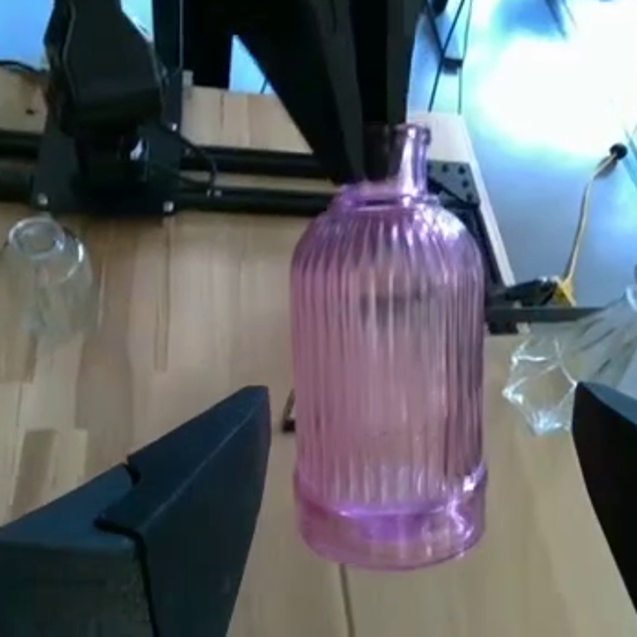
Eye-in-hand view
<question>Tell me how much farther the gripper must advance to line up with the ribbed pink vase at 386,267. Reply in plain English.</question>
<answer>Only counting the approach direction, the ribbed pink vase at 386,267 is forward of the fingertip plane by 0.059 meters.</answer>
